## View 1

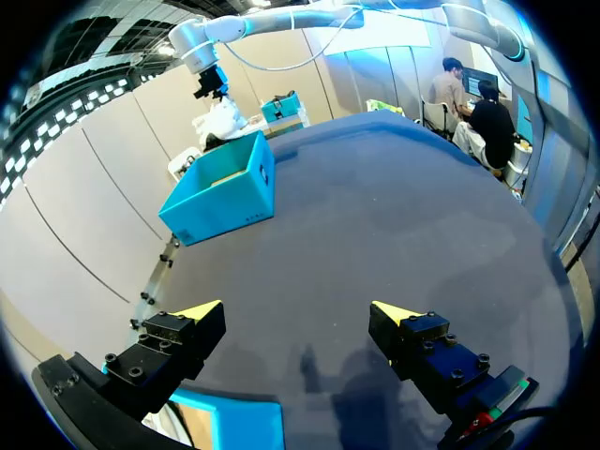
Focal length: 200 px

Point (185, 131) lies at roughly 202.9 cm from the camera.
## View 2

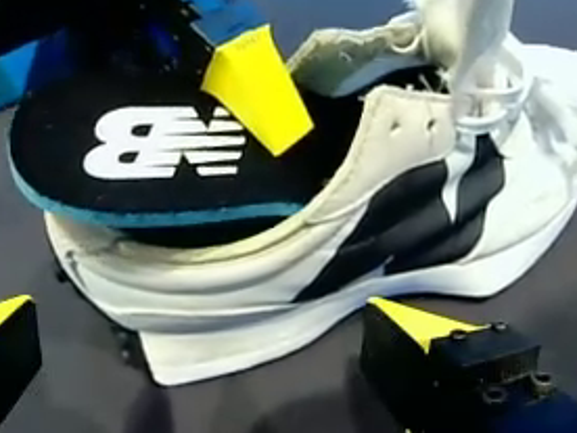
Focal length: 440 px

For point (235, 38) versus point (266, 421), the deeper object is point (266, 421).
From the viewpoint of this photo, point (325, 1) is 35.8 cm away.
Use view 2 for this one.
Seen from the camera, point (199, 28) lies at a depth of 13.1 cm.
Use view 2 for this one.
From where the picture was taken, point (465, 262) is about 18.9 cm away.
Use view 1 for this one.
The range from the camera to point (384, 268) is 30.9 cm.
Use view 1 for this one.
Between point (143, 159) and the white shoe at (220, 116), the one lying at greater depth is point (143, 159).
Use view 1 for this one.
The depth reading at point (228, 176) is 78.4 cm.
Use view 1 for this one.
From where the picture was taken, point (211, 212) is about 46.3 cm away.
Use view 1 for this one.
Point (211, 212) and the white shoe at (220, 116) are 24.9 cm apart.
